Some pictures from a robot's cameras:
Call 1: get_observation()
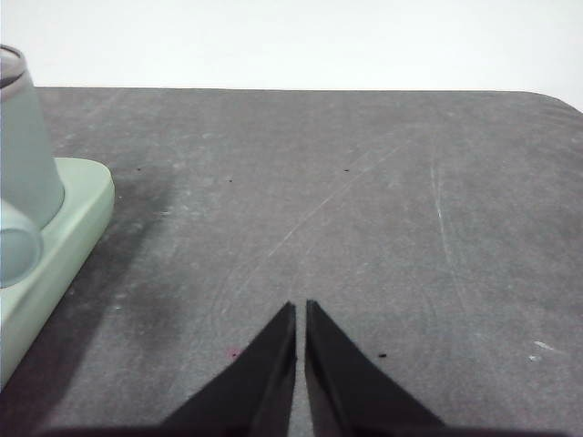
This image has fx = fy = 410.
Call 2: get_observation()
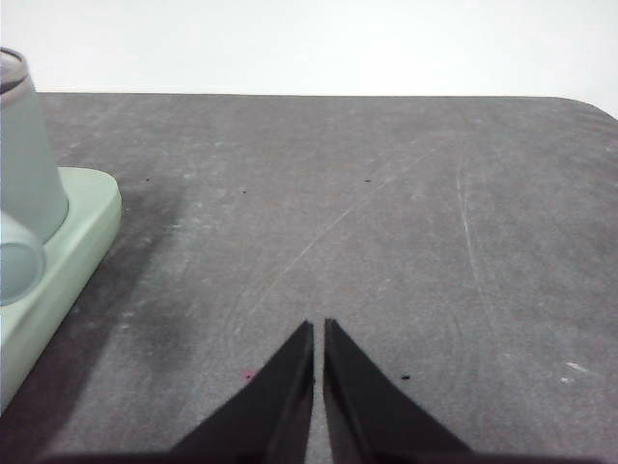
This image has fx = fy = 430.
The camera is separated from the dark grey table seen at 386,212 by 0.40 m.
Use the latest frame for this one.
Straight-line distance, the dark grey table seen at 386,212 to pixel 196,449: 0.34 m.
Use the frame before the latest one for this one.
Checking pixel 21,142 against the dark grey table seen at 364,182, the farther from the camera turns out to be the dark grey table seen at 364,182.
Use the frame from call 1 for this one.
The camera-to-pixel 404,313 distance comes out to 0.28 m.
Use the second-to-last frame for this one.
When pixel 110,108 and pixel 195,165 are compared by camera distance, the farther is pixel 110,108.
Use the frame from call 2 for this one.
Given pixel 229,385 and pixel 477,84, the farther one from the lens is pixel 477,84.
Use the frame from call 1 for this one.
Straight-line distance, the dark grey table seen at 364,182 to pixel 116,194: 0.25 m.
